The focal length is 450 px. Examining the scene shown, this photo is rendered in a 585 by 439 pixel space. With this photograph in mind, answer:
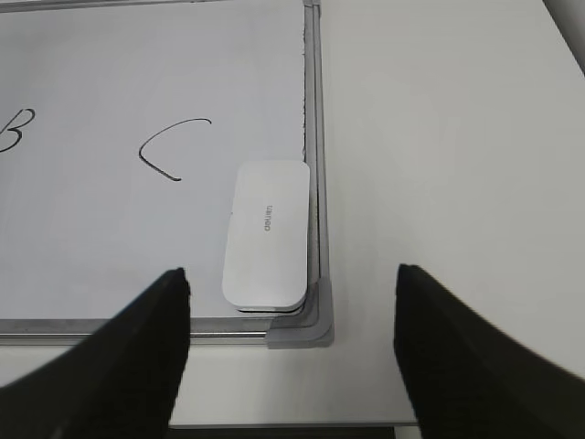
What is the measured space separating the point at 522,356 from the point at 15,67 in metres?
0.615

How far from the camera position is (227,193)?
0.402 m

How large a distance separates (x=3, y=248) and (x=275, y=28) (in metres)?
0.373

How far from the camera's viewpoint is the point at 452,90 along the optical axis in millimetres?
470

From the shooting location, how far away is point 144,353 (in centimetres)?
8.8

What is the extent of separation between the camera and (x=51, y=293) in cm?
35.5

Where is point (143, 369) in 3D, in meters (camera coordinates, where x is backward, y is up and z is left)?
(-0.087, -0.032, 0.029)

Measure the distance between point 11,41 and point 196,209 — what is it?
0.380 meters

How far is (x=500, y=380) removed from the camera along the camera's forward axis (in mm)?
70

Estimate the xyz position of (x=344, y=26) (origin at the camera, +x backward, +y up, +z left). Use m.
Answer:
(-0.548, 0.214, -0.060)

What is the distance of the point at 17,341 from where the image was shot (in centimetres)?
33.2

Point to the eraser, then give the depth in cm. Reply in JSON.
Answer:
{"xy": [267, 233], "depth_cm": 34.9}

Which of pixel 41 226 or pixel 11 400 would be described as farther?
pixel 41 226

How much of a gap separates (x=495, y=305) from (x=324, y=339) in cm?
12.9

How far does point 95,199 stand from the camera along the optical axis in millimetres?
408

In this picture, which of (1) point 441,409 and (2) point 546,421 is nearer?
(2) point 546,421

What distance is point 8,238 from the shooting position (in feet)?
1.276

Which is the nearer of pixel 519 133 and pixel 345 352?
pixel 345 352
